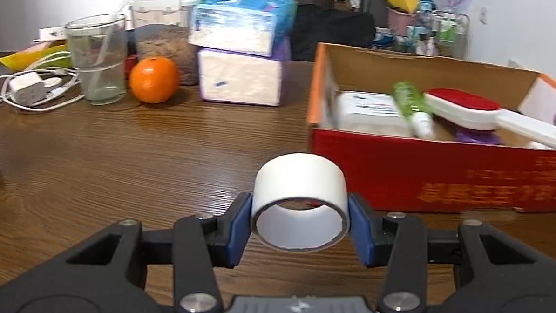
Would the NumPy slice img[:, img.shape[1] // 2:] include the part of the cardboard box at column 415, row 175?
Yes
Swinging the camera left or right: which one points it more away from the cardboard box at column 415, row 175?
Left
